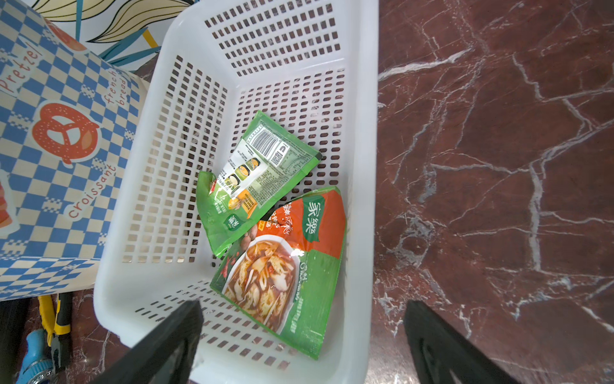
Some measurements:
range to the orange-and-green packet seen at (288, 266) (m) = 0.20
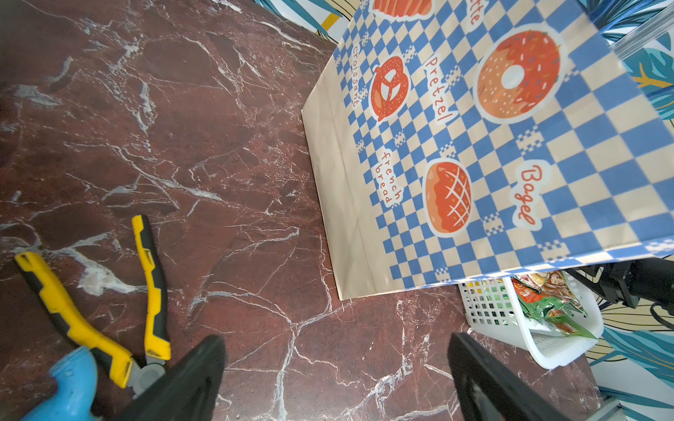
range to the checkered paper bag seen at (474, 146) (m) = 0.16
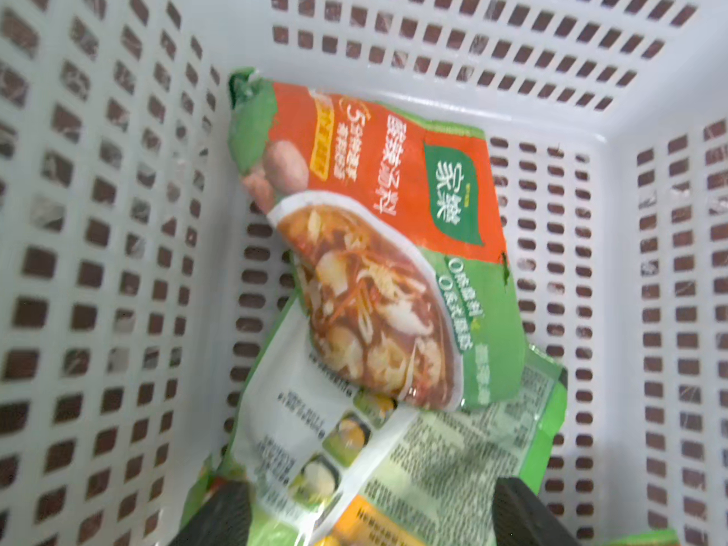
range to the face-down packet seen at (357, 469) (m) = 0.14
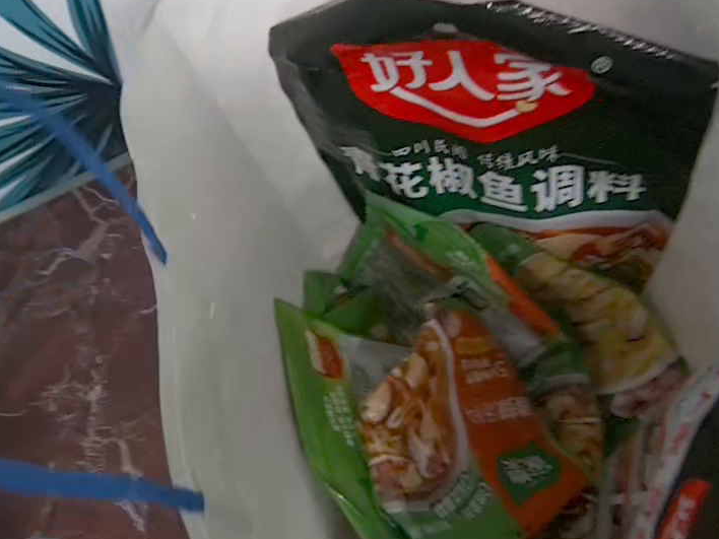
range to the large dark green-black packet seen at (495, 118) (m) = 0.29
